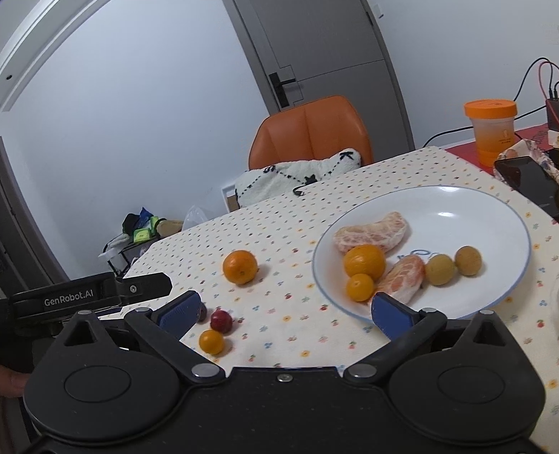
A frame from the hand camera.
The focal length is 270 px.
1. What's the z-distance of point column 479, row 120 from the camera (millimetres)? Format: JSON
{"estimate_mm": 321}
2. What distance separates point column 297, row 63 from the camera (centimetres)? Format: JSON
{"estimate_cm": 147}
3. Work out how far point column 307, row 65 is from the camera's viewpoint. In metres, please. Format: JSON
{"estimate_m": 1.48}
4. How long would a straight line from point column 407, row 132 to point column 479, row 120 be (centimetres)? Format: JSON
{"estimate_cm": 150}
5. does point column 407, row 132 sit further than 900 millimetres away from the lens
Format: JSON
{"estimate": true}
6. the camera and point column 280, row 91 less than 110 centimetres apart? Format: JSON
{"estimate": false}
